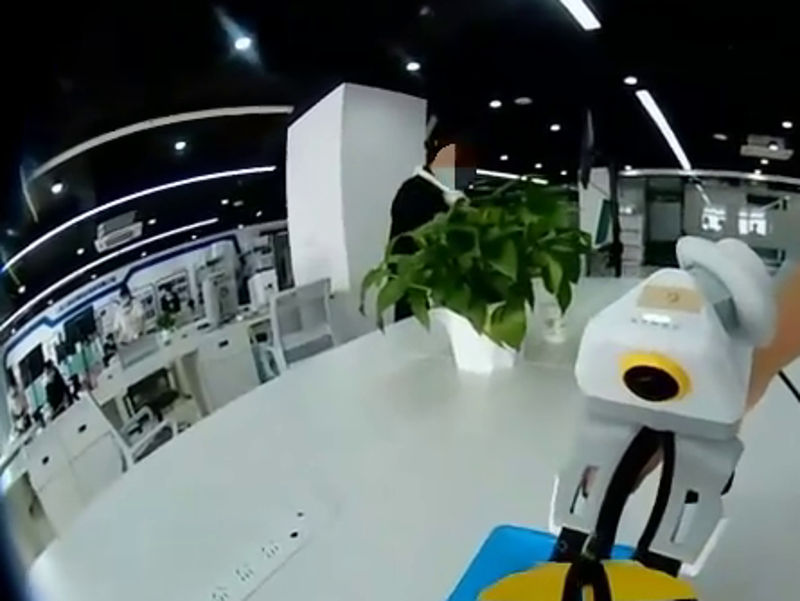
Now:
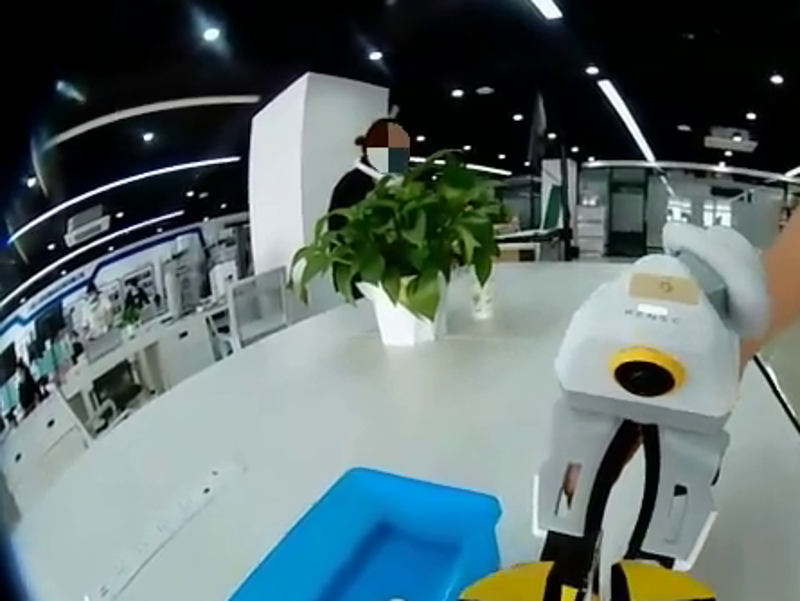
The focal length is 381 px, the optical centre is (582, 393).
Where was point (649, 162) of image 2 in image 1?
[685, 171]
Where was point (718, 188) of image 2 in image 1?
[753, 195]
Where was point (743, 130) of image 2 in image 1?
[779, 138]
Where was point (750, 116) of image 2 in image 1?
[786, 124]
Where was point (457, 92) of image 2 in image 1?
[495, 103]
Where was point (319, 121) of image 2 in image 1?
[357, 132]
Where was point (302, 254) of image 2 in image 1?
[373, 277]
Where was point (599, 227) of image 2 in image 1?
[637, 236]
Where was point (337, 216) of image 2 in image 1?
[407, 239]
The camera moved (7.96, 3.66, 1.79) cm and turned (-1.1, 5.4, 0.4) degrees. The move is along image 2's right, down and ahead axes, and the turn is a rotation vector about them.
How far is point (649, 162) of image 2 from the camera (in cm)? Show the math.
Match in image 1: (685, 171)
Lens distortion: too large to triangulate
Estimated depth ≈ 487.6 cm
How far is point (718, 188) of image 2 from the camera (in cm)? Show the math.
Match in image 1: (753, 195)
Lens distortion: too large to triangulate
Estimated depth ≈ 487.9 cm
